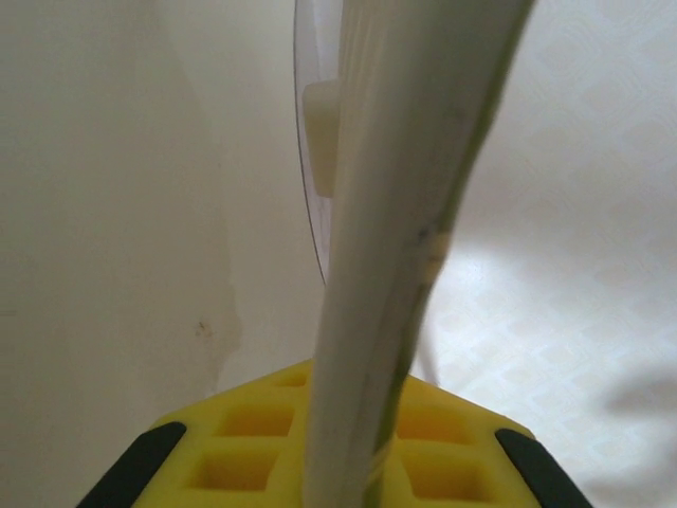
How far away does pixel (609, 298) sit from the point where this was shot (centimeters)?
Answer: Roughly 39.1 centimeters
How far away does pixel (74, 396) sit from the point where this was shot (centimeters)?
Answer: Roughly 10.9 centimeters
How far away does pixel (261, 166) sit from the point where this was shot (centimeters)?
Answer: Roughly 21.9 centimeters
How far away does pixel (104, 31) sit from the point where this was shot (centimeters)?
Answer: Roughly 11.9 centimeters
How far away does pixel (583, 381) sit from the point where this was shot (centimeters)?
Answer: Roughly 43.6 centimeters
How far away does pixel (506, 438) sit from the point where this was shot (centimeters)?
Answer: Roughly 6.1 centimeters
